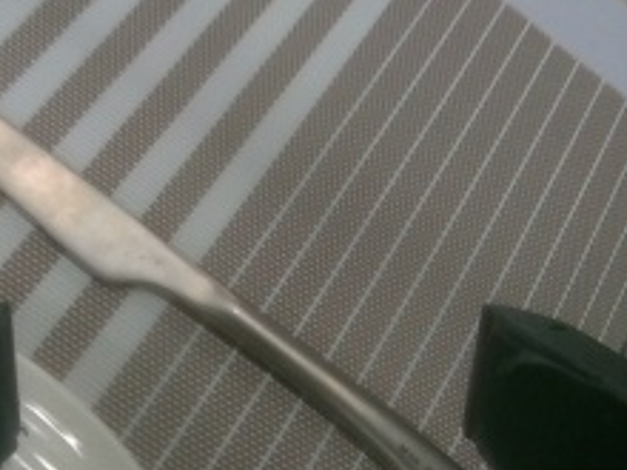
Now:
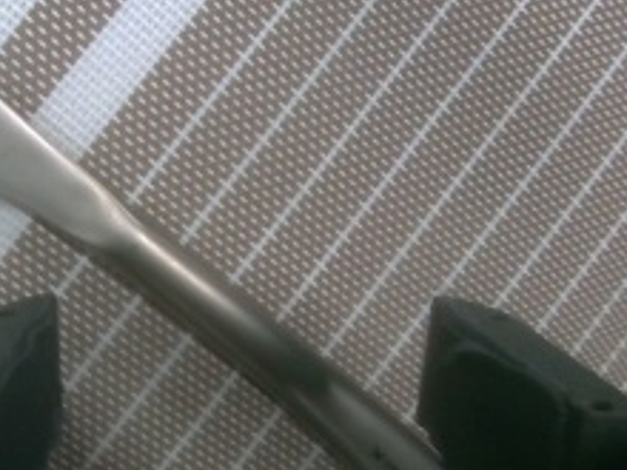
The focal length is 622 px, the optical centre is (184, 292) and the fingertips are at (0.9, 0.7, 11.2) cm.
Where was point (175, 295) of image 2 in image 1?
[260, 345]
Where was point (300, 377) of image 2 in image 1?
[345, 400]
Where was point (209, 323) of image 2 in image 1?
[283, 363]
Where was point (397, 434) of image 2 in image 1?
[416, 439]
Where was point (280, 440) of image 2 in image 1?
[336, 447]
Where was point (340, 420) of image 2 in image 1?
[376, 430]
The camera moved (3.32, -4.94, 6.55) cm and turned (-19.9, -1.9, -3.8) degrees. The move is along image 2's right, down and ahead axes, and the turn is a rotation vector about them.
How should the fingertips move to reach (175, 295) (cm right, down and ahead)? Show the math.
Match in image 1: (260, 345)
Lens distortion: small
Without the rotation = (260, 345) rotated by (19.9, 1.9, 3.8) degrees = (287, 131)
Shift in y = 131 - 295 = -164 px
Pixels from centre = 131 - 292 = -161 px
Depth = (focal length * move down - pixels from centre * move ahead) / shift = (622 * (-4.94) - (-161) * 6.55) / (-164) = (-3072.68 - (-1054.55)) / (-164) = -2018.13 / (-164) = 12.3 cm
Right of the camera = (x - centre x) * depth / focal length = (175 - 184) * 12.3 / 622 = -0.2 cm
Down from the camera = (y - centre y) * depth / focal length = (295 - 292) * 12.3 / 622 = 0.1 cm
From the fingertips = (right, down, depth) - fingertips = (-0.2, 0.1, 12.3) - (0.9, 0.7, 11.2) = (-1.1, -0.6, 1.1) cm
Between the fingers? maybe
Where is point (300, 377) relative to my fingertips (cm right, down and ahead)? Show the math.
Match in image 1: (345, 400)
Lens distortion: small
Without the rotation = (345, 400) rotated by (19.9, 1.9, 3.8) degrees = (367, 193)
Shift in y = 193 - 377 = -184 px
Pixels from centre = 193 - 292 = -99 px
Depth = (focal length * move down - pixels from centre * move ahead) / shift = (622 * (-4.94) - (-99) * 6.55) / (-184) = (-3072.68 - (-648.45)) / (-184) = -2424.23 / (-184) = 13.2 cm
Right of the camera = (x - centre x) * depth / focal length = (300 - 184) * 13.2 / 622 = 2.5 cm
Down from the camera = (y - centre y) * depth / focal length = (377 - 292) * 13.2 / 622 = 1.8 cm
From the fingertips = (right, down, depth) - fingertips = (2.5, 1.8, 13.2) - (0.9, 0.7, 11.2) = (1.6, 1.1, 2.0) cm
Between the fingers? no
